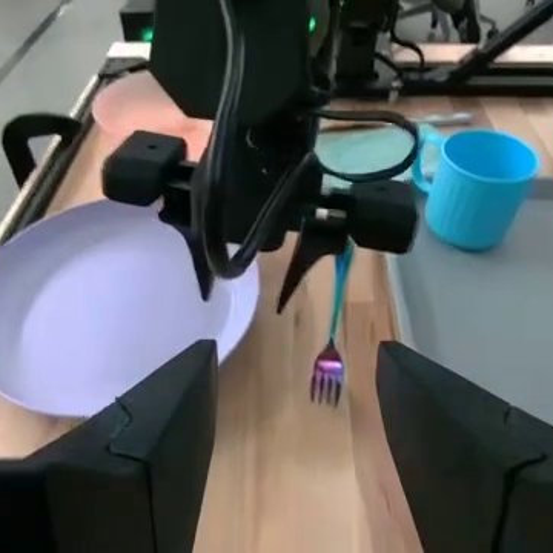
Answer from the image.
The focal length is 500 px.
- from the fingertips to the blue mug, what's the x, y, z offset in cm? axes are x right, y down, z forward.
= (18.4, -9.9, 33.3)
